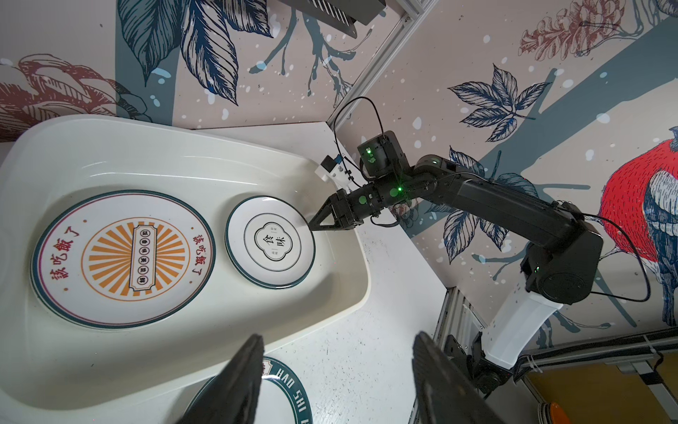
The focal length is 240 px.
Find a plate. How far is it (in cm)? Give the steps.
Pixel: (123, 257)
Edges: (122, 190), (122, 328)
Span in the image = 328 - 190 = 138 px
Physical span: about 17.3 cm
Distance from the camera = focal length * physical span / span in the image = 240 * 17.3 / 138 = 30.1 cm
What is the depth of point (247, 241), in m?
0.44
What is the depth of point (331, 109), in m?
0.86
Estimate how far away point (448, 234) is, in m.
0.81
